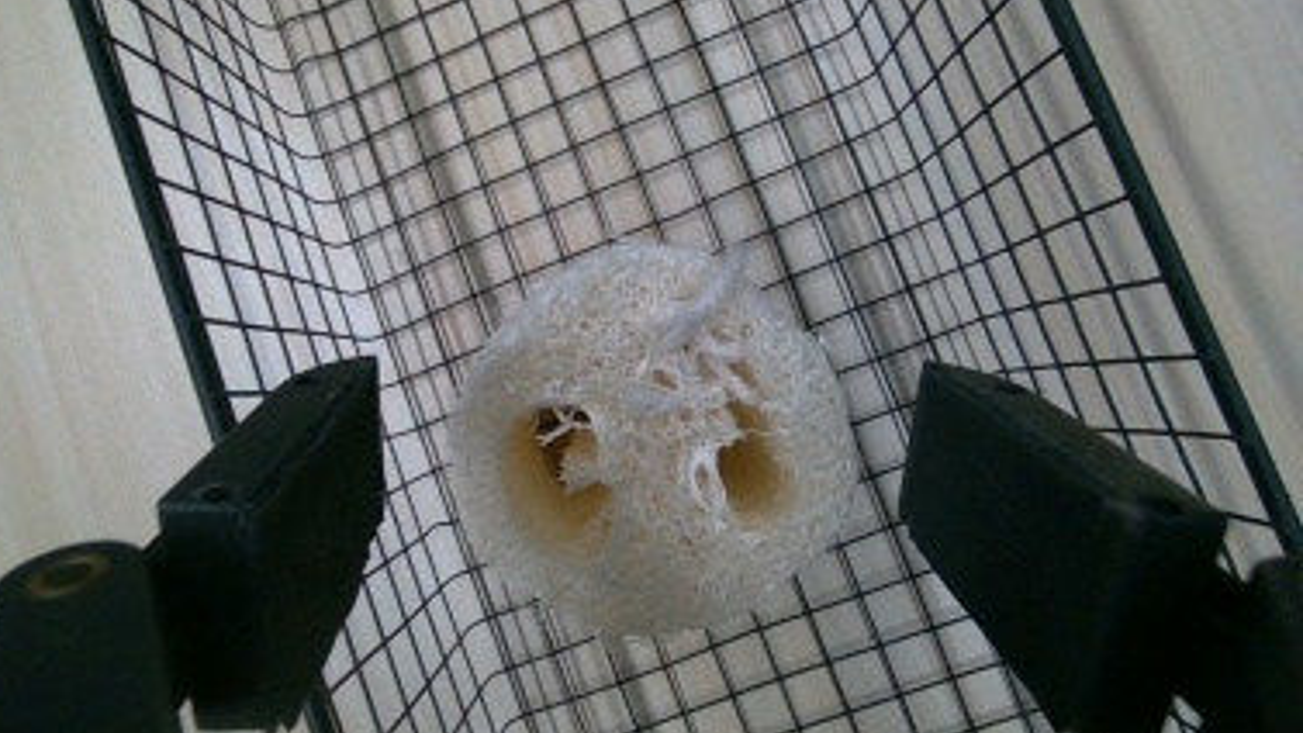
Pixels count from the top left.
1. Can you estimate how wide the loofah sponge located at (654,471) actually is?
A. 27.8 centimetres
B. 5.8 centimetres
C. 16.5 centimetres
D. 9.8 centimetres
B.
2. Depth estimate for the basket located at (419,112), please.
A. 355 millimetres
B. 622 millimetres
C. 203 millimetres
C.
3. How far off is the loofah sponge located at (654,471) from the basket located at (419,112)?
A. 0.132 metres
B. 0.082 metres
A.
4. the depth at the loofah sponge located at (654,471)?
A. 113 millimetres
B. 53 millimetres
A.
